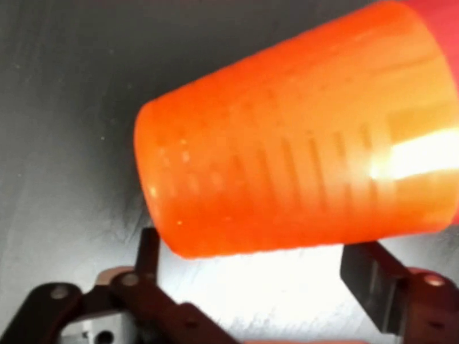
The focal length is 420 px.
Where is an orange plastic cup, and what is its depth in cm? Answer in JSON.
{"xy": [301, 149], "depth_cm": 10.7}
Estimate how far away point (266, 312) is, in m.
0.192
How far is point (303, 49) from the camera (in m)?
0.112
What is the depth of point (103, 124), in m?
0.172
